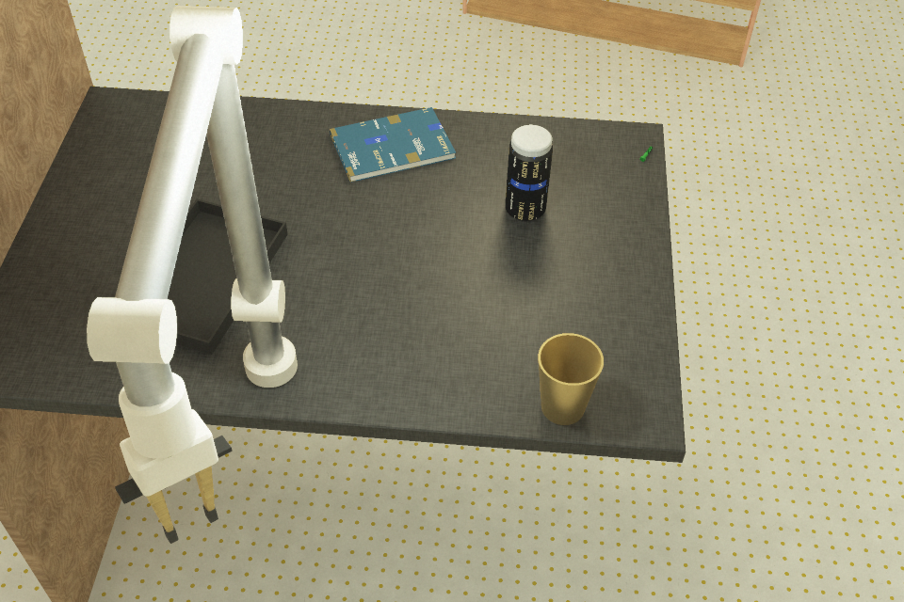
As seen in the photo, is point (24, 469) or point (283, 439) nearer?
point (24, 469)

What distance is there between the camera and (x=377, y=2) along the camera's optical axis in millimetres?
3373

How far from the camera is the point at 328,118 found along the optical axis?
182.0 centimetres

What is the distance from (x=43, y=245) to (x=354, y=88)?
1603mm

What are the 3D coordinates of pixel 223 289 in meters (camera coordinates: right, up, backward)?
(-0.338, 0.017, -1.557)

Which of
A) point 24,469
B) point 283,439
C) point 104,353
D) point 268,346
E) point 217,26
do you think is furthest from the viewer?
point 283,439

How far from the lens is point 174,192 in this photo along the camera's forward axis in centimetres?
93.4

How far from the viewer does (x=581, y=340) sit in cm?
137.5

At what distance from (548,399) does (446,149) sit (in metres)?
0.554

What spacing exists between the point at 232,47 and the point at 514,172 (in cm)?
64.6

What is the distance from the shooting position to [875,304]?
2568 mm

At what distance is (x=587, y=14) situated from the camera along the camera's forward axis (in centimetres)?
331.7

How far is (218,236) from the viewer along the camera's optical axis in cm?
162.7

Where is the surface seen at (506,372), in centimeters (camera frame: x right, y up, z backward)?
(7.6, -9.9, -146.8)

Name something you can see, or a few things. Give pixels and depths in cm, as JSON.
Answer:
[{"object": "jar", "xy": [528, 172], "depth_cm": 157.7}, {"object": "cup", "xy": [572, 368], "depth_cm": 141.4}]

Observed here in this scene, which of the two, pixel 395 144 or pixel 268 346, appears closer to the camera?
pixel 268 346

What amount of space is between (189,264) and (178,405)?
697 millimetres

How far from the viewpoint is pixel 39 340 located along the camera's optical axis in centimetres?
149.2
